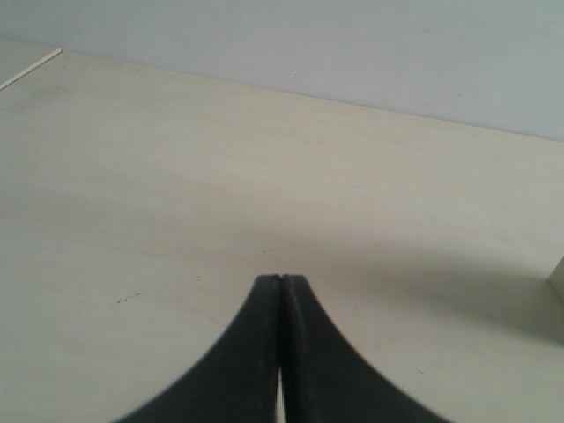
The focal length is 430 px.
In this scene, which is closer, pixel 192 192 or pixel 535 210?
pixel 192 192

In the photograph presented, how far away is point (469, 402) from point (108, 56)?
0.65 meters

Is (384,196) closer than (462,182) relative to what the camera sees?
Yes

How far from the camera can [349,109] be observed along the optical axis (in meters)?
0.65

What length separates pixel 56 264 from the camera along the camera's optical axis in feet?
1.10

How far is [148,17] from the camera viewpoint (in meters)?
0.63

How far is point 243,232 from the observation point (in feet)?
1.30

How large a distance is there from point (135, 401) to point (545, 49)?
653 millimetres

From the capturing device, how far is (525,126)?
671 mm

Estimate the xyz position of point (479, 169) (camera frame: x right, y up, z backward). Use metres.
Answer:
(0.256, 0.029, -0.561)

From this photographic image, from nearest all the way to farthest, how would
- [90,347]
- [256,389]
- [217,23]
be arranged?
1. [256,389]
2. [90,347]
3. [217,23]

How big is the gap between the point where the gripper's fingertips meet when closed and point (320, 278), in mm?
250

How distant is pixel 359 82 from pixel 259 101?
0.506 feet

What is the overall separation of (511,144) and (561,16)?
0.18 metres

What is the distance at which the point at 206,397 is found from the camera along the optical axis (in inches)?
2.50

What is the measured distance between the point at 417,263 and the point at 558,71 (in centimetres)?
42.3

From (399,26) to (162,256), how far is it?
456mm

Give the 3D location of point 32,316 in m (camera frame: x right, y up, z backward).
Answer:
(-0.168, -0.085, -0.297)

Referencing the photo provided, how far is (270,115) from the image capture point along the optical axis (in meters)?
0.60

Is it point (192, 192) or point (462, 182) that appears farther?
point (462, 182)

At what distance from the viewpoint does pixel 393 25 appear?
1.978 ft

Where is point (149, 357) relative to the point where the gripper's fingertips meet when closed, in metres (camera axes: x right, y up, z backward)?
(-0.087, -0.076, -0.166)

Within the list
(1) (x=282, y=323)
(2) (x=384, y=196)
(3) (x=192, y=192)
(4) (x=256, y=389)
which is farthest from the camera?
(2) (x=384, y=196)

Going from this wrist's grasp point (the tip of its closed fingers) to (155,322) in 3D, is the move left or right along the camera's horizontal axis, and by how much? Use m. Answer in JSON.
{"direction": "left", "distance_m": 0.089}

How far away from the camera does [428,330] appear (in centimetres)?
33.8

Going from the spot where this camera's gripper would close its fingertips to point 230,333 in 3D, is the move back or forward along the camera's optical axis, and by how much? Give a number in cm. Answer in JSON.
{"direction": "back", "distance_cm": 3.5}

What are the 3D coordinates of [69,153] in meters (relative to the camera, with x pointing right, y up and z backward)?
(-0.219, 0.040, -0.454)
